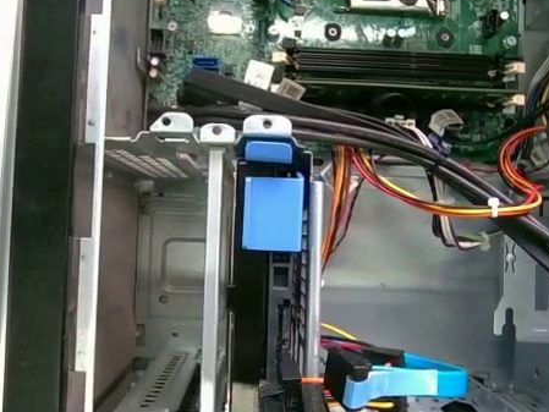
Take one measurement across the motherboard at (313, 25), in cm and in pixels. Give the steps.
Physical size ≈ 24.4 cm
Opposite edges: (151, 25), (519, 25)
Size in pixels = 519 - 151 = 368 px
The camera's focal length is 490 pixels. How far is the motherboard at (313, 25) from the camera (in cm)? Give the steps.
Distance from the camera = focal length * physical size / size in pixels = 490 * 24.4 / 368 = 32.5 cm
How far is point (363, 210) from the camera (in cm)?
32.9
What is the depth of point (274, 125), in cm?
17.2
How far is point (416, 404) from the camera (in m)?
0.282
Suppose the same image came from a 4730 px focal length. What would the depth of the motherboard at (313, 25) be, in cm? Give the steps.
Distance from the camera = focal length * physical size / size in pixels = 4730 * 24.4 / 368 = 313.6 cm
